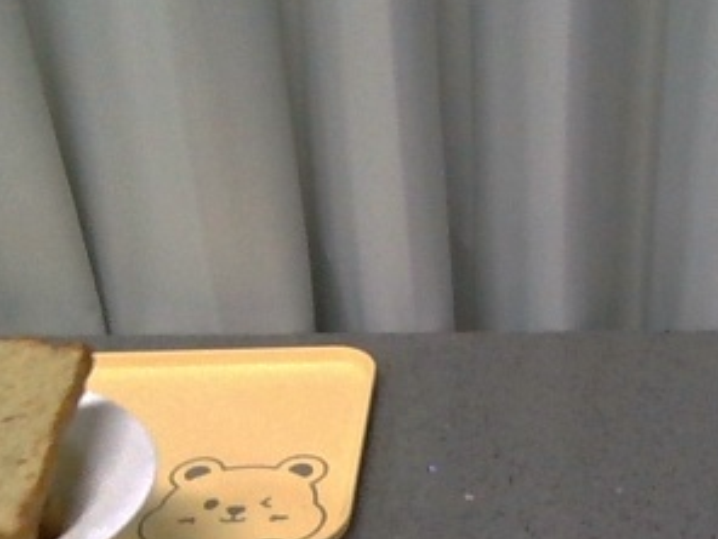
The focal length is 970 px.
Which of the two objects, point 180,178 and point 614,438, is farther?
point 180,178

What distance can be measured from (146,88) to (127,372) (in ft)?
0.663

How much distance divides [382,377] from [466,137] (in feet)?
0.617

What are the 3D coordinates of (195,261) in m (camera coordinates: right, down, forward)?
(-0.120, -0.005, 0.760)

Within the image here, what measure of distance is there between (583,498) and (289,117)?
0.347m

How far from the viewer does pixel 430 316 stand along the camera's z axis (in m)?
0.761

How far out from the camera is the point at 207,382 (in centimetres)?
71.6

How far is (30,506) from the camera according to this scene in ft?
1.322

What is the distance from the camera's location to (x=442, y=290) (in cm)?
75.5

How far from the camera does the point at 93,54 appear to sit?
0.712m

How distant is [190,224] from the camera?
2.449 feet

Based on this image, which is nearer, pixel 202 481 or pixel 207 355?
pixel 202 481

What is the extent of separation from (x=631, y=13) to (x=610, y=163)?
0.107 m

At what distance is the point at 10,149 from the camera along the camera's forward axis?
735 millimetres

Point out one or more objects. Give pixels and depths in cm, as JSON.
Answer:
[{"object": "plate", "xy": [100, 479], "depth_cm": 44.2}]

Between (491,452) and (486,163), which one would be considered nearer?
(491,452)

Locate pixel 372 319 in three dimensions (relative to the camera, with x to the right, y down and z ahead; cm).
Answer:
(1.2, 4.0, 77.5)

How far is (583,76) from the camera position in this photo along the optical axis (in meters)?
0.674
